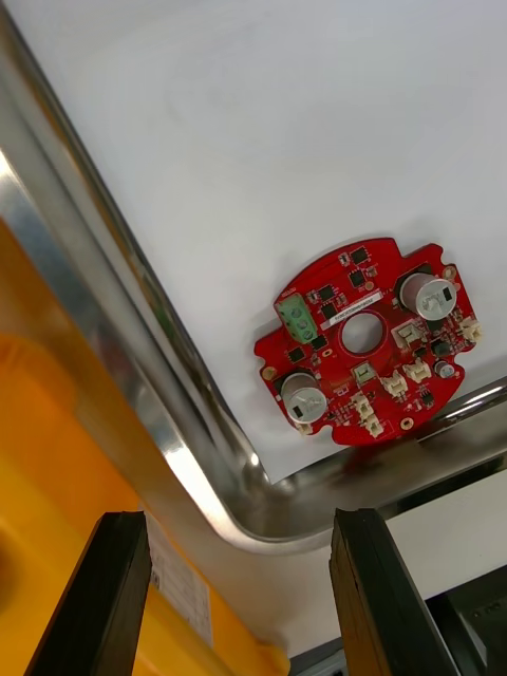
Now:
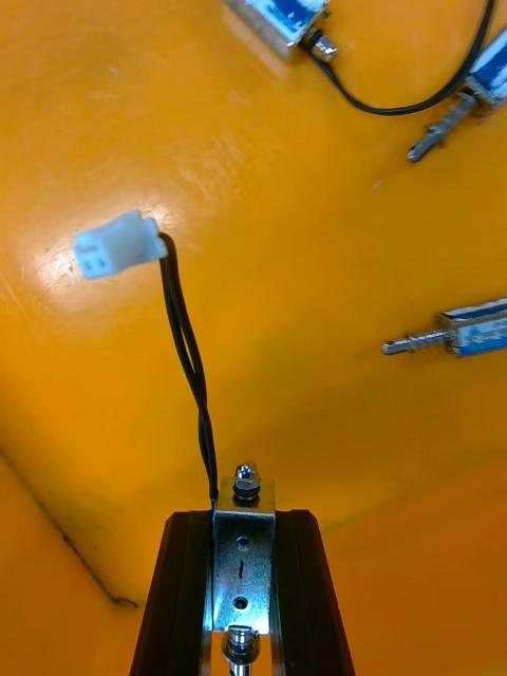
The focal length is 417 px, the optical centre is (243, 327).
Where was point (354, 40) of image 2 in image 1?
out of view
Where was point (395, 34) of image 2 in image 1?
out of view
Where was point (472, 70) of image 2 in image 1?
out of view
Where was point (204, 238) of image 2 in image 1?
out of view
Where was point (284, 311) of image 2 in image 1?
out of view
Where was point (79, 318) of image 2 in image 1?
out of view
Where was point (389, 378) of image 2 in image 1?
out of view
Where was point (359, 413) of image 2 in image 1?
out of view
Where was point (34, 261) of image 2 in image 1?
out of view
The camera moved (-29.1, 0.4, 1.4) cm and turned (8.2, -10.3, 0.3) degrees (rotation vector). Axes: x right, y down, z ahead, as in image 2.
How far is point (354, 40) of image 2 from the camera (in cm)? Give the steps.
Same point in image 1: out of view, so can't triangulate
Depth by eye ≈ 12.9 cm
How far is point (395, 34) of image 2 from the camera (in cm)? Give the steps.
Same point in image 1: out of view, so can't triangulate
Depth by eye ≈ 12.9 cm
